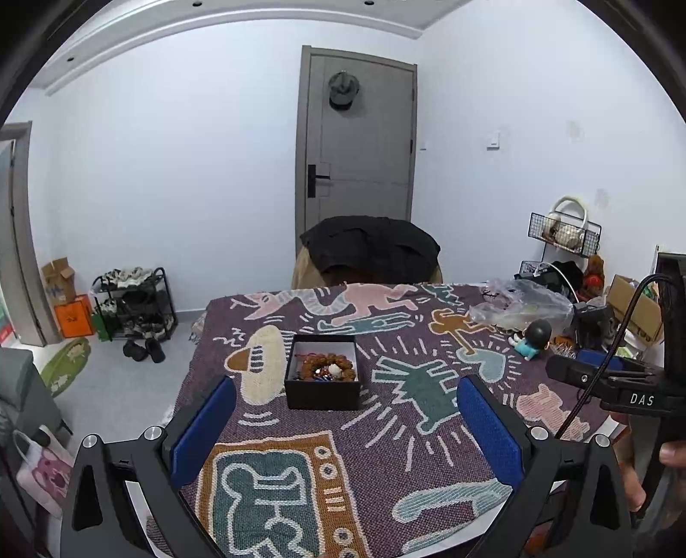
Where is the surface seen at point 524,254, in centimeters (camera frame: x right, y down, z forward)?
(81.8, -12.4, 99.1)

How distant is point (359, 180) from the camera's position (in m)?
1.841

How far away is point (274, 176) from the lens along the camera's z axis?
1.687 m

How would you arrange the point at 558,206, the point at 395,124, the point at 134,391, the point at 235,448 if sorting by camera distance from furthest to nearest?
the point at 395,124, the point at 134,391, the point at 558,206, the point at 235,448

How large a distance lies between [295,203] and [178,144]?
3.220ft

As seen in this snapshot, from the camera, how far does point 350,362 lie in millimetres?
404

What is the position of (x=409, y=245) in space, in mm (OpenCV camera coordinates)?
(232, -121, 905)

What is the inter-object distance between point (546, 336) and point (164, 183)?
2.121 m

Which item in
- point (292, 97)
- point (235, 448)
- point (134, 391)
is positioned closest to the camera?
point (235, 448)

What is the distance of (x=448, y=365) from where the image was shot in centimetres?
45.5

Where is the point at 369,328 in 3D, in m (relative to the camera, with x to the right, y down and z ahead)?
(0.059, 0.109, 0.572)

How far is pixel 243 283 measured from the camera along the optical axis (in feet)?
6.257

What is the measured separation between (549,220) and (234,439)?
1107 millimetres

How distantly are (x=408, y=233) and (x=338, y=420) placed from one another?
2.440 feet

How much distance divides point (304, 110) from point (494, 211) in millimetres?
1365

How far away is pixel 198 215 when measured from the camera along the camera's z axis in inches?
64.07

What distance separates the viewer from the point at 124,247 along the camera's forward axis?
1509 mm

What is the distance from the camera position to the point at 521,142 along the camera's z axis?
2.941 feet

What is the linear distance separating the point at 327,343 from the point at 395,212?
5.717 ft

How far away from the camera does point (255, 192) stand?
1.691 metres

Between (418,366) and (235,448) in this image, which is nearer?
(235,448)

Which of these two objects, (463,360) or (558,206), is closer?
(463,360)

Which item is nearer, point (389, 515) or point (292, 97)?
point (389, 515)
